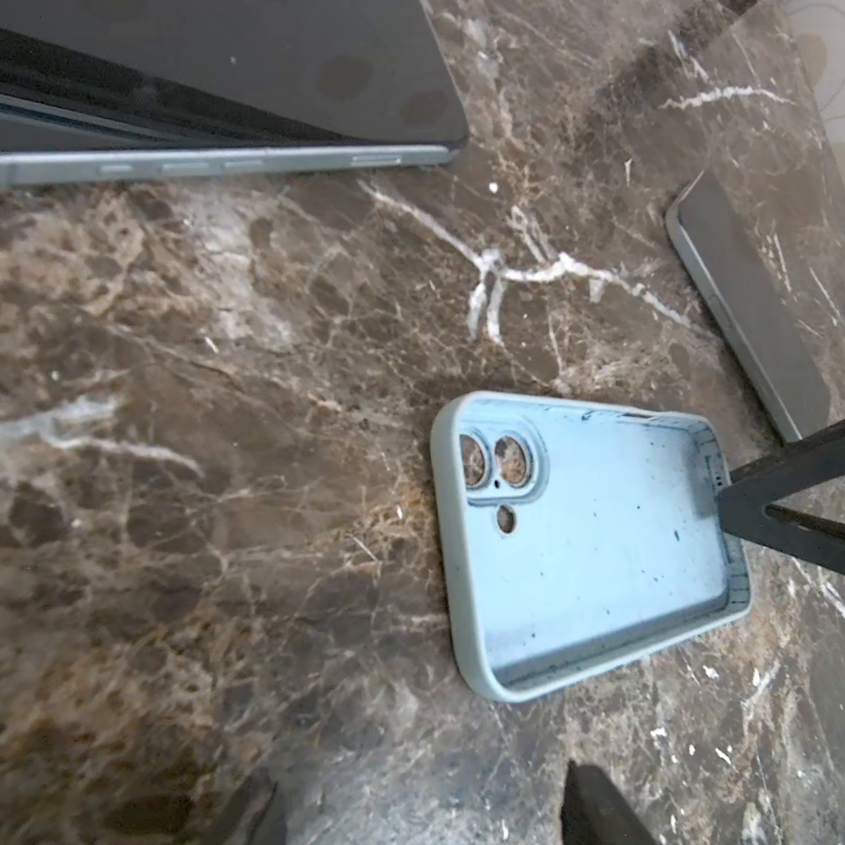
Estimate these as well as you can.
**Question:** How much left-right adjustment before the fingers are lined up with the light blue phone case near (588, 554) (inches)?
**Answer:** right 2.1 in

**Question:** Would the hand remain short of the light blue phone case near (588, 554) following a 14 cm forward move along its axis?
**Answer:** no

